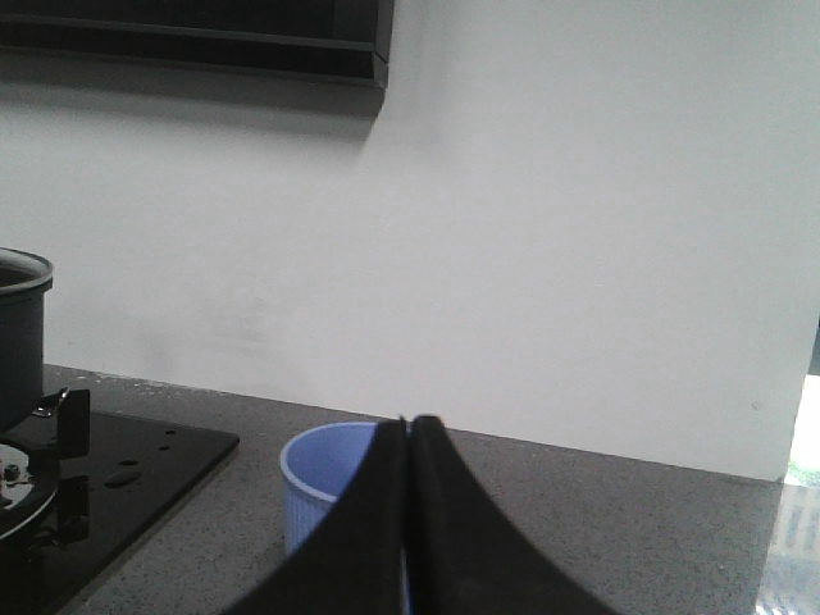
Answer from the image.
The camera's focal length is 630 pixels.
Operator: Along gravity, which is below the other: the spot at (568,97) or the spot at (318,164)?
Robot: spot at (318,164)
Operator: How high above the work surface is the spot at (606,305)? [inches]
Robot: 5.6
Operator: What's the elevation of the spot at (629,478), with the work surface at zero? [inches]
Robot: 0.0
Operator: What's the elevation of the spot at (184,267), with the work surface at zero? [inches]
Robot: 4.7
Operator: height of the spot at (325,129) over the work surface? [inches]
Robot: 10.4
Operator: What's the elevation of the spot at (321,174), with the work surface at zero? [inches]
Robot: 8.9
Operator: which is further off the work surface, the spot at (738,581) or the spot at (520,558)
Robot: spot at (520,558)
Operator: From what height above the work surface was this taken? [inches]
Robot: 9.7
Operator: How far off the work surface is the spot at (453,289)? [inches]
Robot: 5.3
